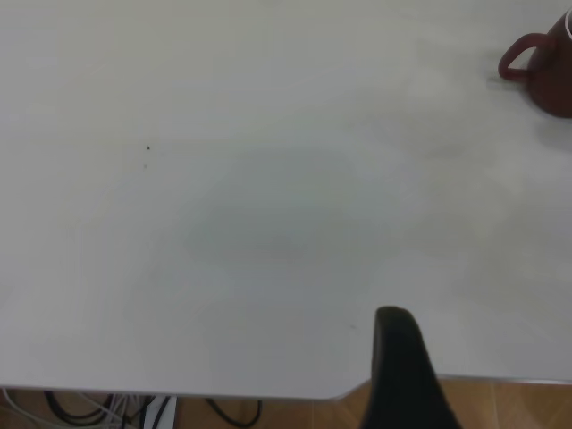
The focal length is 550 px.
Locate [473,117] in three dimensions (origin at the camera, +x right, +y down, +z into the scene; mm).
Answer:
(192, -110, 584)

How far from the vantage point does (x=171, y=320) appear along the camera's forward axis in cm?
48.8

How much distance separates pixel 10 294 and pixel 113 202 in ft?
0.399

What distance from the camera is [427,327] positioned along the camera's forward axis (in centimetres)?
48.8

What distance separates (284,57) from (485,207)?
10.71 inches

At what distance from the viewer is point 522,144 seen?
0.571m

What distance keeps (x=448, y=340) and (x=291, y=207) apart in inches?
7.42

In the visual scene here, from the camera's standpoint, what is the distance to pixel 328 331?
1.593ft

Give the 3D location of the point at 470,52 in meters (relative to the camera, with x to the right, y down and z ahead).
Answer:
(0.201, -0.190, 0.622)

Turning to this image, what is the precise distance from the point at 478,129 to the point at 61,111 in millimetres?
438

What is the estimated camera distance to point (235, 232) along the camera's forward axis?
1.721 ft

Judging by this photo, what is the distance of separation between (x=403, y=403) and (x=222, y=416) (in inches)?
52.10

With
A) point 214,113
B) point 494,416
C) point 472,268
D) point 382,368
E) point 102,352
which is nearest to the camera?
point 382,368

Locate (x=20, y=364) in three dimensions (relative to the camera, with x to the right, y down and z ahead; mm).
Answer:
(-232, 122, 471)

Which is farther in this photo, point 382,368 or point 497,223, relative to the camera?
point 497,223

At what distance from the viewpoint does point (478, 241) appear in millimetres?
524

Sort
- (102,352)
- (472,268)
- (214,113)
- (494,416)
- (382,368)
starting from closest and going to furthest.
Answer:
(382,368) < (102,352) < (472,268) < (214,113) < (494,416)

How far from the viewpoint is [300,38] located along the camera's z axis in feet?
2.058

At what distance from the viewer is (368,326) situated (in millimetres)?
488

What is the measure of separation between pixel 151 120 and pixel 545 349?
439 millimetres

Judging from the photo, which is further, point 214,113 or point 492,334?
point 214,113

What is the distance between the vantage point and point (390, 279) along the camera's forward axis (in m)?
0.507

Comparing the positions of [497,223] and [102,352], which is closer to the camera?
[102,352]
